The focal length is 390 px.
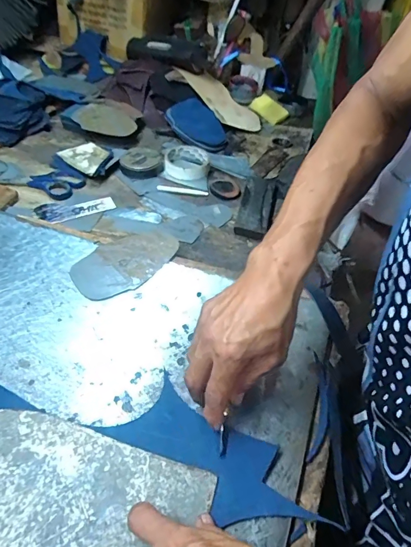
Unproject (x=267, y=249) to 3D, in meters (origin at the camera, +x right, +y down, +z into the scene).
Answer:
(0.056, -0.022, 0.358)

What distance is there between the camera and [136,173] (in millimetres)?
715

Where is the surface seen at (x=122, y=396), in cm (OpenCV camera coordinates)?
(-8.6, 12.8, 40.8)

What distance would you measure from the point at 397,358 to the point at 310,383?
4.56 inches

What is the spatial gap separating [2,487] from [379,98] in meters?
0.484

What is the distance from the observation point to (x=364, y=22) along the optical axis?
2.994 feet

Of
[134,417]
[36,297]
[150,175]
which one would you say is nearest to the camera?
[134,417]

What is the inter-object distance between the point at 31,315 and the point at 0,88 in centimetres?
57.0

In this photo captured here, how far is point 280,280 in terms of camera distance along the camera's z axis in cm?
33.6

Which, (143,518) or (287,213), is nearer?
(143,518)

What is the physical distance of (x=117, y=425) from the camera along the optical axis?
38.4cm

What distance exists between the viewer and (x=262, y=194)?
0.681 m

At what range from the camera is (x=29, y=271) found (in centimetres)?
52.2

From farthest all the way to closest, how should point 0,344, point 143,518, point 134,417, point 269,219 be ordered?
point 269,219
point 0,344
point 134,417
point 143,518

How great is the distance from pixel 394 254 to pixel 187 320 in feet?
0.812

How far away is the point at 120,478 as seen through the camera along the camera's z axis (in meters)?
0.351

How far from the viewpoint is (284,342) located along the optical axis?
33.9 cm

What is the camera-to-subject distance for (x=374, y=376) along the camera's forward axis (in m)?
0.365

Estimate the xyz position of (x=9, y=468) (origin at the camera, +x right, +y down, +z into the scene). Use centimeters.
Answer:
(-17.5, 17.4, 35.1)

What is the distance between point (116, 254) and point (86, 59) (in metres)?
0.737

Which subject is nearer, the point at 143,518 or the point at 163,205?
the point at 143,518

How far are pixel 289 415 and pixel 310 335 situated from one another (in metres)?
0.098

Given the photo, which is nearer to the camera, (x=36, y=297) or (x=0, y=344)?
(x=0, y=344)
